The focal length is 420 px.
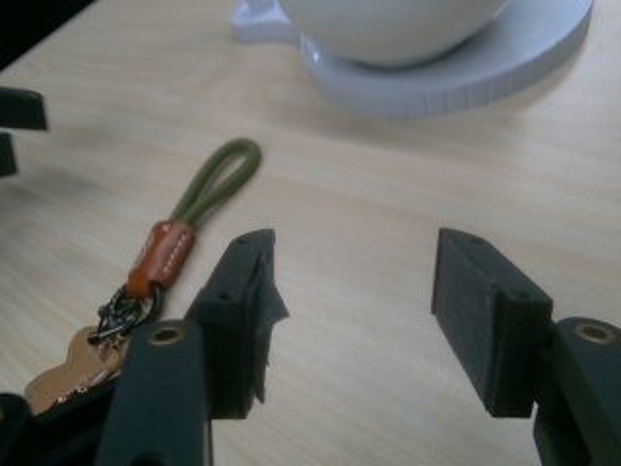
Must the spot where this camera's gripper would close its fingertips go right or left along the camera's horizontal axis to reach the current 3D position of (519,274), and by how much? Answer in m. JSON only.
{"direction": "right", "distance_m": 0.026}

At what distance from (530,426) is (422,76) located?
0.580ft

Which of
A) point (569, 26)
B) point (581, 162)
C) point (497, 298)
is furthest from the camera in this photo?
point (569, 26)

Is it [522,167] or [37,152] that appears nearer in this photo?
[522,167]

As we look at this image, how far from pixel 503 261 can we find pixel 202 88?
0.31 m

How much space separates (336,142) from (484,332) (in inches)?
7.24

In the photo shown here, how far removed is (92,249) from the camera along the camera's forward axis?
0.25 meters

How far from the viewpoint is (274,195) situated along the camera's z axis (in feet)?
0.76

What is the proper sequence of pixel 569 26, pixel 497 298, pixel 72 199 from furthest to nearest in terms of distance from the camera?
pixel 72 199 > pixel 569 26 > pixel 497 298

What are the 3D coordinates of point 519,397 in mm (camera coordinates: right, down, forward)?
(36, 28, 72)

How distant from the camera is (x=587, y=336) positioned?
64mm

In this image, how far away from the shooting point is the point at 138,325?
191mm

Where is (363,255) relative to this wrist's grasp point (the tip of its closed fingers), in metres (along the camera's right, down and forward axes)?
(0.013, 0.003, 0.075)

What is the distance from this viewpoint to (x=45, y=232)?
0.28m

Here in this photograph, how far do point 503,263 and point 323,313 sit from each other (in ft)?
0.35

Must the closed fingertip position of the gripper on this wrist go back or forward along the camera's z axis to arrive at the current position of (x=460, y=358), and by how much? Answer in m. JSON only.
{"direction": "back", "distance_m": 0.029}

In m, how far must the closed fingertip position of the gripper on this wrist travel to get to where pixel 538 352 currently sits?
0.05

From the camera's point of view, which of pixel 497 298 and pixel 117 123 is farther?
pixel 117 123

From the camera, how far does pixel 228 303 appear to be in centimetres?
7.0

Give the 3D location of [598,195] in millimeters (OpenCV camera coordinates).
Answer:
(117, -15, 168)

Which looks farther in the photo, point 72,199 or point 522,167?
point 72,199

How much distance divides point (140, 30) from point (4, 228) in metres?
0.29

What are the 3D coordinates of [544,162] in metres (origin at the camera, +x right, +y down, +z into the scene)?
(0.106, -0.032, 0.188)

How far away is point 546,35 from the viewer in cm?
21.8

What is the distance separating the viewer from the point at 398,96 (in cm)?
22.7

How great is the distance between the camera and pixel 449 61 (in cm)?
23.0
